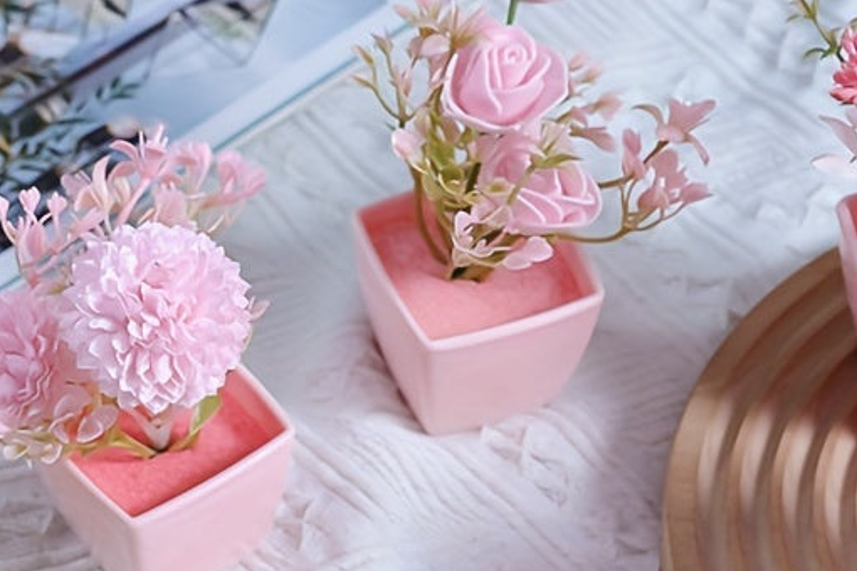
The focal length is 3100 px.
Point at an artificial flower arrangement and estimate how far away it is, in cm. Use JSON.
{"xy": [506, 188], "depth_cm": 81.0}
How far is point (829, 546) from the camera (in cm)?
83.0
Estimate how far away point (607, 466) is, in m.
0.869
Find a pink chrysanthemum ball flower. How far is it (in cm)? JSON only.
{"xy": [157, 316], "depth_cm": 75.7}
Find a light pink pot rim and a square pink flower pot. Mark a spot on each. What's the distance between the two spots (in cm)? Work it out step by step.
Light pink pot rim: at (207, 481), depth: about 81.1 cm
Square pink flower pot: at (189, 513), depth: about 81.0 cm
Offset across the image: about 1.0 cm
Depth offset = 81.1 - 81.0 = 0.1 cm
Straight-line distance = sqrt(offset across the image^2 + depth offset^2) = sqrt(1.0^2 + 0.1^2) = 1.0 cm
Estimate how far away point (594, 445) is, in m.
0.873
